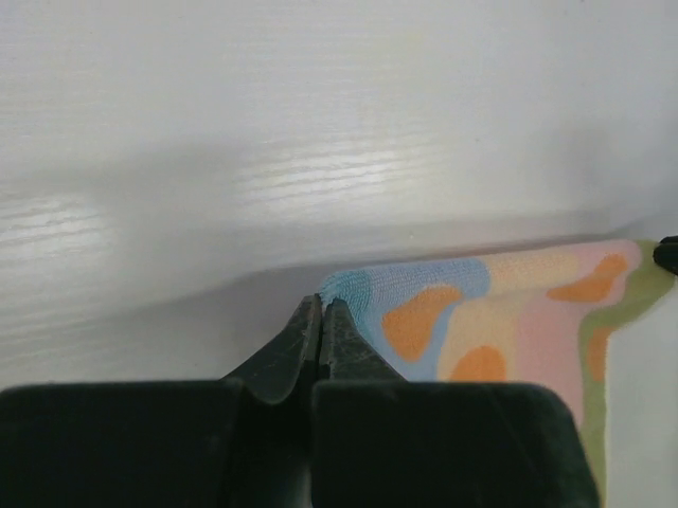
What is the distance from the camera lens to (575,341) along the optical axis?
0.857 feet

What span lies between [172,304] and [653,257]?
0.27 m

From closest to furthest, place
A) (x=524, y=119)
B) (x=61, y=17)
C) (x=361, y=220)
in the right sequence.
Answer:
(x=61, y=17) < (x=361, y=220) < (x=524, y=119)

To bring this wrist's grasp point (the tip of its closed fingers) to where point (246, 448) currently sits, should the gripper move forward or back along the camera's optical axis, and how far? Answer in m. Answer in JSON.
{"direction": "back", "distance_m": 0.107}

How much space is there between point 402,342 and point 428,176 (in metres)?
0.09

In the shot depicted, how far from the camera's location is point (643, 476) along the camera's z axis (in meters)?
0.34

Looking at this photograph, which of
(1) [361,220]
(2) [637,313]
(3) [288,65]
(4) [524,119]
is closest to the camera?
(3) [288,65]

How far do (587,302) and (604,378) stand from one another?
0.07 meters

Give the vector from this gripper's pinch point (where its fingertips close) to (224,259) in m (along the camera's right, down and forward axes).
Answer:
(-0.045, -0.016, 0.029)

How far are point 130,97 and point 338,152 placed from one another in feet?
0.29

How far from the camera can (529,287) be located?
219mm

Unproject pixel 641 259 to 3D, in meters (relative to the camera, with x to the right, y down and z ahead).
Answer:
(0.180, 0.000, 0.246)

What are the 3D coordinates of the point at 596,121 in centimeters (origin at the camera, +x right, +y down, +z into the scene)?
(16.8, -9.2, 27.0)

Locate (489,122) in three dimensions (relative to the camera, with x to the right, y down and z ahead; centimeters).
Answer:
(8.3, -7.7, 23.2)

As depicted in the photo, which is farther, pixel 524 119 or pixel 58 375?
pixel 524 119

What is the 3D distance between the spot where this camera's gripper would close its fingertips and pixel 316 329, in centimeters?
4.0

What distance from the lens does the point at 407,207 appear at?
8.45 inches

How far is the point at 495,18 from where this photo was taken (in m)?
0.23

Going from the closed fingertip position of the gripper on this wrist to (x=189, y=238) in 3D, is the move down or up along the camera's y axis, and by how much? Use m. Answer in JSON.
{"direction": "up", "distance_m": 0.025}

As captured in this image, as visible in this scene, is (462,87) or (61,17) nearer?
(61,17)

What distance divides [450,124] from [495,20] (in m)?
0.07

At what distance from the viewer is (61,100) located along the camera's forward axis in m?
0.15

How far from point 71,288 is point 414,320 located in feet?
0.47

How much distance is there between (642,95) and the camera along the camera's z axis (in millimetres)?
288

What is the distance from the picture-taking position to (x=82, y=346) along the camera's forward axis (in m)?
0.16

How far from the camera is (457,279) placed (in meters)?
0.19

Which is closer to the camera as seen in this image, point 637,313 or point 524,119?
point 524,119
